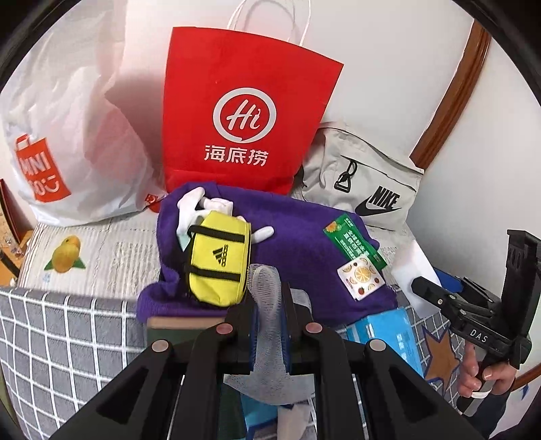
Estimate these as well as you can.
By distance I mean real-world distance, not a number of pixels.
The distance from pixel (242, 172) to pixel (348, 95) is 12.1 inches.
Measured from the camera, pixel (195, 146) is 10.6 inches away.
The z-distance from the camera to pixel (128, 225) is 10.6 inches.
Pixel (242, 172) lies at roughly 12.7 inches from the camera.
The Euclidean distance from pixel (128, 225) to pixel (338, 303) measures 13.4 inches.
